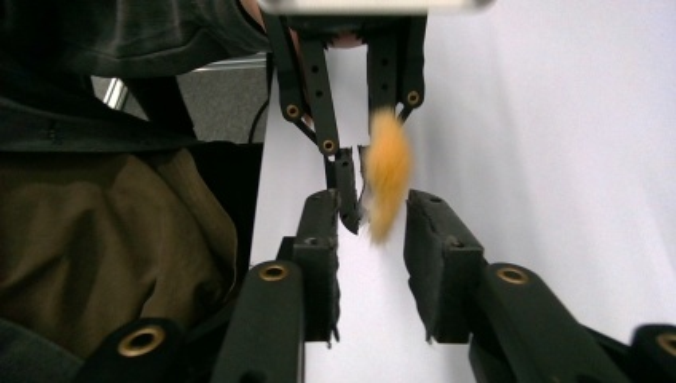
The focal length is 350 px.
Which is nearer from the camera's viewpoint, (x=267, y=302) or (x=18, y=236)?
(x=267, y=302)

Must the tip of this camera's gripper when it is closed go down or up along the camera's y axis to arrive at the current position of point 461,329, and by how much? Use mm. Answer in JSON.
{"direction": "down", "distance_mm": 24}

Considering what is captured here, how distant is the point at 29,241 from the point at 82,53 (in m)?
0.166

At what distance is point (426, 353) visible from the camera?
0.216m

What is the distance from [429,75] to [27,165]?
0.356m

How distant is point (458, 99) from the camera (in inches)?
11.61

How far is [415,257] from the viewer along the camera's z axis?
0.095m

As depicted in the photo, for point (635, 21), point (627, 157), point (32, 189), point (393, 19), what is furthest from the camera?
point (635, 21)

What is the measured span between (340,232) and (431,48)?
196mm

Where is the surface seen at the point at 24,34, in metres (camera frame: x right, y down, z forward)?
(-0.265, -0.134, 0.293)

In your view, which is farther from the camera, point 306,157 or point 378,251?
point 306,157

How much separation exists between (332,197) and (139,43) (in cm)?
27.0

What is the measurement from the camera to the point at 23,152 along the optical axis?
296 mm

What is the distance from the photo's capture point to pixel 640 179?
0.815 feet

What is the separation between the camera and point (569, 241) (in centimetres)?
23.5

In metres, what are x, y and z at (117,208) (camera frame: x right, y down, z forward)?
(-0.210, 0.015, 0.329)

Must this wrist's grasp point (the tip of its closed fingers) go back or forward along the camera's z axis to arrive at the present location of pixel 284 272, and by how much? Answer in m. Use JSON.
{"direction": "back", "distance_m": 0.037}

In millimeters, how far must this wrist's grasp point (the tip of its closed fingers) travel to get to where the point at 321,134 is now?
57

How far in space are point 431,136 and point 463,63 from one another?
85mm

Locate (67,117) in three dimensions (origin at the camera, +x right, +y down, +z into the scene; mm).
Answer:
(-254, -71, 324)

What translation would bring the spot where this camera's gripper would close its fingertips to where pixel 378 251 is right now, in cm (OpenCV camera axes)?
(2.1, 3.4, 13.5)

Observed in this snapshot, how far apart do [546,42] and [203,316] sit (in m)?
0.403

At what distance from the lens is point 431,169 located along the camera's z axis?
27.0 centimetres

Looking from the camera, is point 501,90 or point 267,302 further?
point 501,90

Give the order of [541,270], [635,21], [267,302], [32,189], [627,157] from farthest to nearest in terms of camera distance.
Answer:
[635,21] → [32,189] → [627,157] → [541,270] → [267,302]

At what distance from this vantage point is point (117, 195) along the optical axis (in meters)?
0.337

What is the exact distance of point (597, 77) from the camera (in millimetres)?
290
